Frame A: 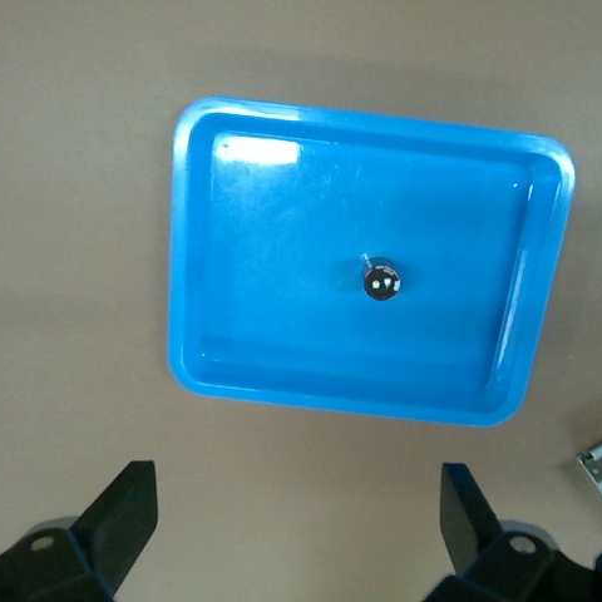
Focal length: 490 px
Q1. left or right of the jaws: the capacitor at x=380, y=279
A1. right

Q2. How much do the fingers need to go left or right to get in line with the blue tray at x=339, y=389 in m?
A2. right by 0.020

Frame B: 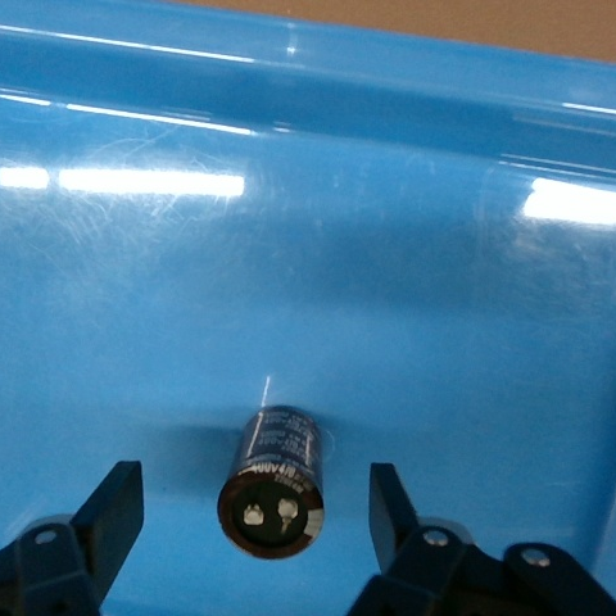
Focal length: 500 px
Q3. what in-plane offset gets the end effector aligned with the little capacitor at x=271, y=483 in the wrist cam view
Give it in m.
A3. right by 0.006, then up by 0.018

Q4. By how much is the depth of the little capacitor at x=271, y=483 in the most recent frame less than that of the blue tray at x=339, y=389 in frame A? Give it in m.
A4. 0.332

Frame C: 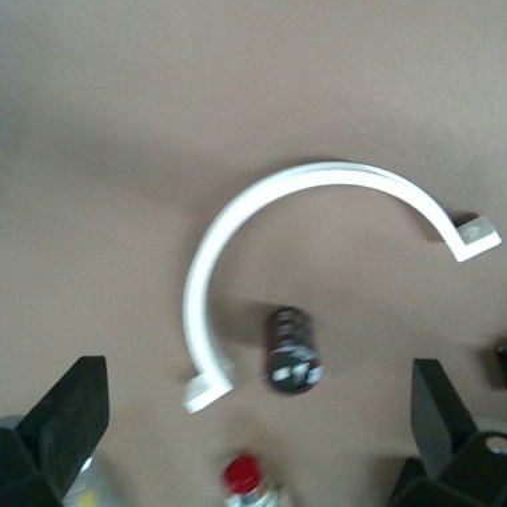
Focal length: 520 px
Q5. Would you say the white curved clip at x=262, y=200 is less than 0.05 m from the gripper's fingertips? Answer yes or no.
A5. No

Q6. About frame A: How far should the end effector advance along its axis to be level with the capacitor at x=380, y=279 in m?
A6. 0.249

